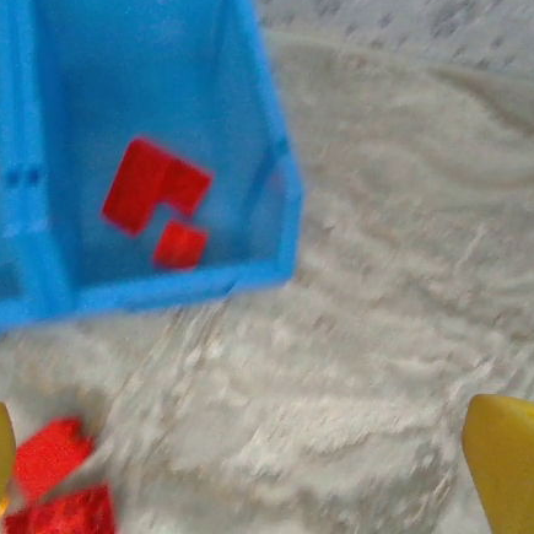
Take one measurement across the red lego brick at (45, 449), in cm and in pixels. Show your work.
Actual size ≈ 3.1 cm
Opposite edges: (34, 435), (66, 475)
Size in the image = √((66 - 34)² + (475 - 435)²) = 51 px
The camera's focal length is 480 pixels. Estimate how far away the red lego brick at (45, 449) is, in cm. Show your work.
Depth = focal length · actual size / size in the image = 480 · 3.1 / 51 = 29.2 cm
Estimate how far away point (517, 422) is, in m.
0.077
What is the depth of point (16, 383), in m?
0.325
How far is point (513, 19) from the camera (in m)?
0.439
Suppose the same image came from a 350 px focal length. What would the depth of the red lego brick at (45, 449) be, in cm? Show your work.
Depth = focal length · actual size / size in the image = 350 · 3.1 / 51 = 21.3 cm
